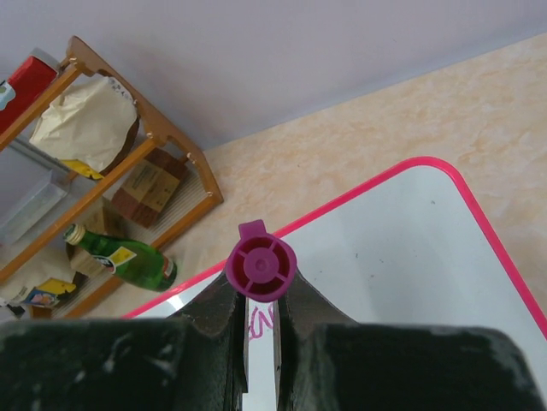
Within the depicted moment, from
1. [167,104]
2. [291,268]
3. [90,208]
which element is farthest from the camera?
[90,208]

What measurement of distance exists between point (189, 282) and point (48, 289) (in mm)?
560

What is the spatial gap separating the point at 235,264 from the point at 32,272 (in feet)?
2.346

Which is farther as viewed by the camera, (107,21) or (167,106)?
(167,106)

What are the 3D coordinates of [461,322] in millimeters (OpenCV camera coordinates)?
(118, 72, 209)

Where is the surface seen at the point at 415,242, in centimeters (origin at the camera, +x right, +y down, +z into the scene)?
(9.2, 2.2, 21.5)

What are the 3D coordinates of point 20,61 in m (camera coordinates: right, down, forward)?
(-0.451, -0.262, 0.591)

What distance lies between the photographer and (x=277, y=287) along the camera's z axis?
85mm

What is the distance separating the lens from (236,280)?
84mm

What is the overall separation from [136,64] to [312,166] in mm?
357

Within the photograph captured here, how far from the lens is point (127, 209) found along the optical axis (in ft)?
2.111

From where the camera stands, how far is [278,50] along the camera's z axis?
53.3cm

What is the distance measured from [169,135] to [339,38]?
32.6 cm

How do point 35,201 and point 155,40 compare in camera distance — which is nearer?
point 155,40

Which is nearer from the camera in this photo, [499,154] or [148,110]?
[499,154]

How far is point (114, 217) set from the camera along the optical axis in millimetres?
714

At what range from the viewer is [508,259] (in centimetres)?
20.1

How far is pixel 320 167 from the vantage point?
535 millimetres

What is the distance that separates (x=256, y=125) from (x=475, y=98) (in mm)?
380

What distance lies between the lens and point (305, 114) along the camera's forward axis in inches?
24.54

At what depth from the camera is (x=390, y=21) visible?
1.558 feet

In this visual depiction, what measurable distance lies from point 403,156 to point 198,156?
39.4 centimetres

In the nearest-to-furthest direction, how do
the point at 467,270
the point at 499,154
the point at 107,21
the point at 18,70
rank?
the point at 467,270 → the point at 499,154 → the point at 18,70 → the point at 107,21
